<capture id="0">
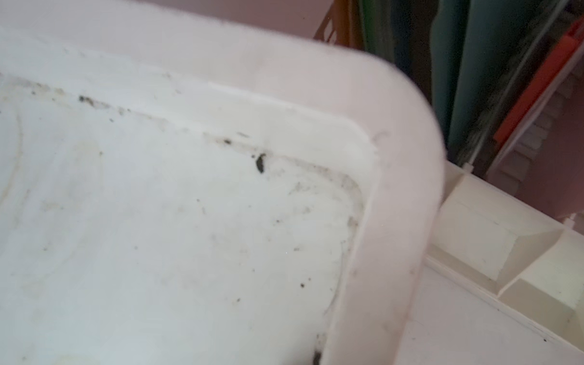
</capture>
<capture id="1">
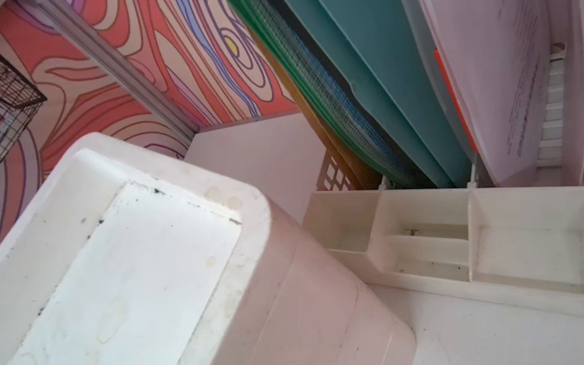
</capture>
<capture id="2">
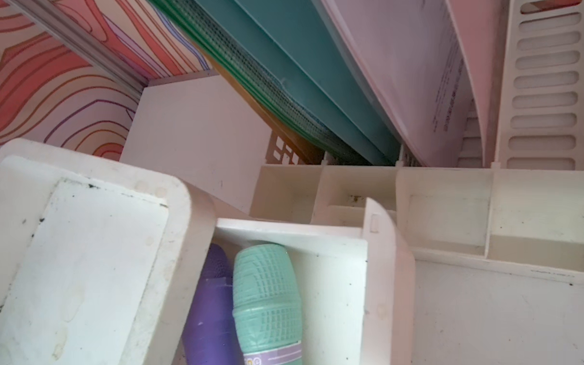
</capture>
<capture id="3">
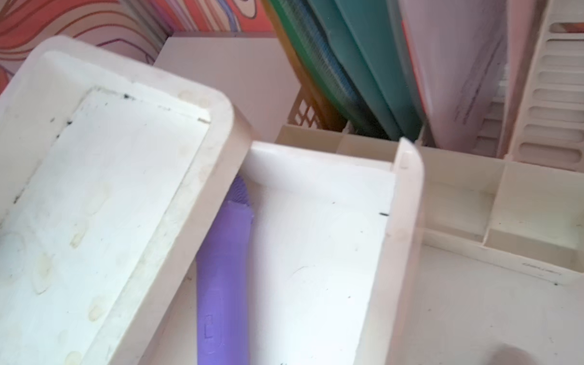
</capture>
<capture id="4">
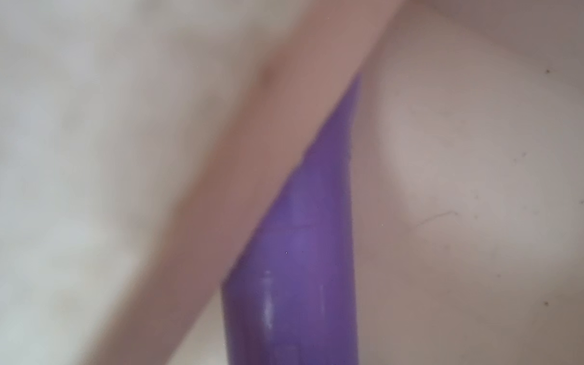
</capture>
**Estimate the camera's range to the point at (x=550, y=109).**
That's 9.7 cm.

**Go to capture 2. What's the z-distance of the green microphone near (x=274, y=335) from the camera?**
18.6 cm or so.

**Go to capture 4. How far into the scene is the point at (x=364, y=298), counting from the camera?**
It's 10.2 cm away.

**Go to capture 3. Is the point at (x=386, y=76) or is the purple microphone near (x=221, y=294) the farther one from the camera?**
I'd go with the point at (x=386, y=76).

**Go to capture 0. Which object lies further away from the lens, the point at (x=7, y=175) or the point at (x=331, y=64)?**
The point at (x=7, y=175) is the more distant one.

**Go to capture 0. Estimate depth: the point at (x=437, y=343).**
Approximately 29.3 cm.

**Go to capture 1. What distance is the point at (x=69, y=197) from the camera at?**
Close to 25.5 cm.

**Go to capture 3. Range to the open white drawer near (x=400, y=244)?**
That's 15.4 cm.

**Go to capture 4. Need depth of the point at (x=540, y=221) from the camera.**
About 9.6 cm.

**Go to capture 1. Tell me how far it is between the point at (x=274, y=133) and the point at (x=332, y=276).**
Around 46.9 cm.

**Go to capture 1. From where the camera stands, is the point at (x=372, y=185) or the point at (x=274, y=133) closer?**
the point at (x=372, y=185)

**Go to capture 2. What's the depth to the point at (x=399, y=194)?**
Estimated at 30.9 cm.

